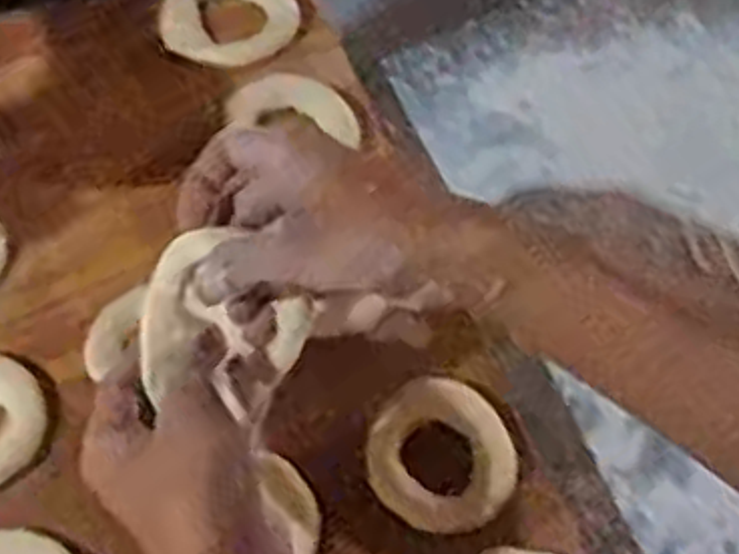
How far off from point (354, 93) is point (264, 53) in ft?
0.207

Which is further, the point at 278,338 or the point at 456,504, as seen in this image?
the point at 456,504

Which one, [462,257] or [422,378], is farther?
[422,378]

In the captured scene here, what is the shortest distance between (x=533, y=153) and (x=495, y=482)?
24.2 cm

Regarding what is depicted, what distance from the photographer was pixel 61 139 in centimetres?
69.7

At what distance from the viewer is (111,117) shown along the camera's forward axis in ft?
2.316

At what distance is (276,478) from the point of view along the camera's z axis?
586 mm

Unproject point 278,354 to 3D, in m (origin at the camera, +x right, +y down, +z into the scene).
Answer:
(-0.041, 0.034, 0.531)

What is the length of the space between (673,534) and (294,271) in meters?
0.292

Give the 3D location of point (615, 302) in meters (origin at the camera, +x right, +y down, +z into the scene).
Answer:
(0.097, 0.010, 0.455)

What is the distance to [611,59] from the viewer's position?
783mm

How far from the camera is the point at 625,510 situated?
0.645 metres

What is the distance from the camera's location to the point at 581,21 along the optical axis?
791 millimetres

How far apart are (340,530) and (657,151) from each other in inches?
13.29

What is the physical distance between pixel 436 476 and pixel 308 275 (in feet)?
0.529

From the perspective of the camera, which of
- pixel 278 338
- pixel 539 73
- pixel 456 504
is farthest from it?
pixel 539 73

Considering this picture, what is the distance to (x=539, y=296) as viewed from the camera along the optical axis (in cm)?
46.4

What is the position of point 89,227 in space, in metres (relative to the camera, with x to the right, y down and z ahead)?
(-0.160, -0.029, 0.676)

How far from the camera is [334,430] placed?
1.975ft

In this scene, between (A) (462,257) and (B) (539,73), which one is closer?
(A) (462,257)

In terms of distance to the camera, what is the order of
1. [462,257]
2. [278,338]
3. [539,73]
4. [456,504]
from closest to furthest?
[462,257] < [278,338] < [456,504] < [539,73]

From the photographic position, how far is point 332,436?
0.601m

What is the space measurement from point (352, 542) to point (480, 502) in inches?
2.62
